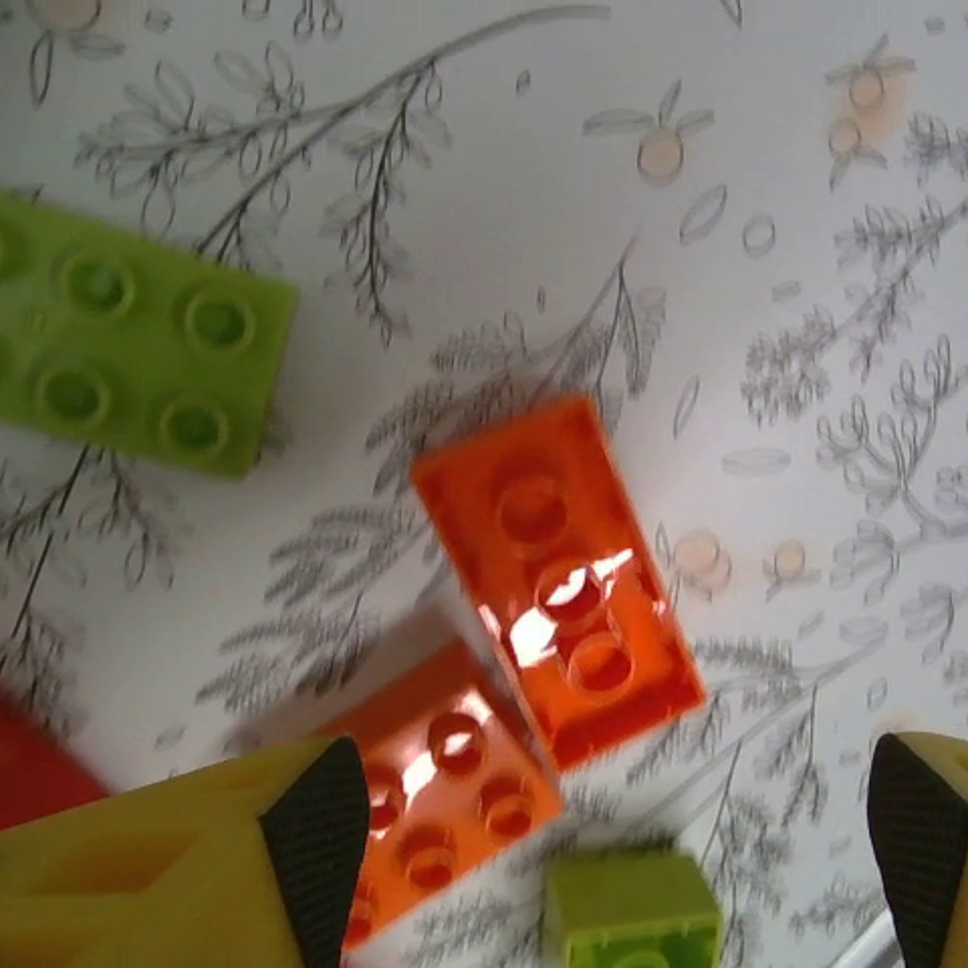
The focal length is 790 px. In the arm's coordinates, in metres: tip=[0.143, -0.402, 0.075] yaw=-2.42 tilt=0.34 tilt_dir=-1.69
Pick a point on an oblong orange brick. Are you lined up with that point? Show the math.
Oblong orange brick: at (555, 585)
Where the gripper would land: (546, 626)
Offset right in the picture ~ 0.002 m
Offset up in the picture ~ 0.008 m
Picture right, in the arm's axes = (cos(yaw), sin(yaw)) = (cos(-2.42), sin(-2.42)) = (-0.751, -0.661)
Picture up, in the arm's axes = (-sin(yaw), cos(yaw)) = (0.661, -0.751)
Move = offset right * picture right + offset up * picture up = 0.002 * (-0.751, -0.661) + 0.008 * (0.661, -0.751) = (0.004, -0.007) m
Target = tip + move = (0.143, -0.402) + (0.004, -0.007) = (0.147, -0.409) m
Length of the move = sqrt(0.004**2 + (-0.007)**2) = 0.008 m
Lined up (within 0.02 m)? 0.008 < 0.02, so yes
